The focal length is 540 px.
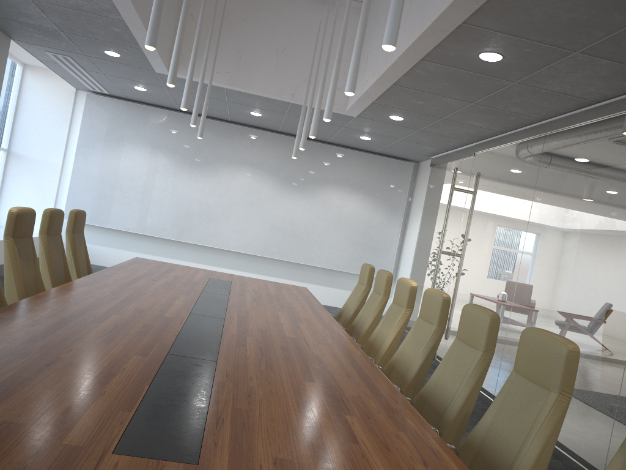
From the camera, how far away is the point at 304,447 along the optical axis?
6.52 ft

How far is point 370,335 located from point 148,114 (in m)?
7.07

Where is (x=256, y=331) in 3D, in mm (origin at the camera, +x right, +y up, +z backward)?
(-405, -689, -3880)

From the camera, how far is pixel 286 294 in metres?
6.26

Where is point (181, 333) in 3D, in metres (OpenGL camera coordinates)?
(-0.82, -0.61, -3.37)

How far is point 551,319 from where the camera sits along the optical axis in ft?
18.7

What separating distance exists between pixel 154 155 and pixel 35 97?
8.17 feet

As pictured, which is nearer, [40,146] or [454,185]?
[454,185]

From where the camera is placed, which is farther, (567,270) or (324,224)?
(324,224)

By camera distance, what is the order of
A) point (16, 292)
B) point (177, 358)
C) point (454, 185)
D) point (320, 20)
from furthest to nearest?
point (454, 185)
point (320, 20)
point (16, 292)
point (177, 358)

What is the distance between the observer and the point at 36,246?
1004cm

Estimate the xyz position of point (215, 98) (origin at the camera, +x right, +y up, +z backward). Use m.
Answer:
(-1.60, 2.24, -8.88)

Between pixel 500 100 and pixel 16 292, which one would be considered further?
pixel 500 100

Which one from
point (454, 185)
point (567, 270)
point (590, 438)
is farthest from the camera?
point (454, 185)

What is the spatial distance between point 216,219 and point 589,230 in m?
7.14

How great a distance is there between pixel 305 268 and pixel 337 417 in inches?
349

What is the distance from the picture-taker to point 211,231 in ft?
35.3

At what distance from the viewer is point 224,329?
3.73 m

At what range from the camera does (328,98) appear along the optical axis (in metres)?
4.63

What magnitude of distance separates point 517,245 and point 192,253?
653 cm

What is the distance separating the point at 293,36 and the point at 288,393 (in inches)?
253

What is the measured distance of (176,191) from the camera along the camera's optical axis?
34.9 ft

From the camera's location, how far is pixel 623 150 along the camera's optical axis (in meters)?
5.08
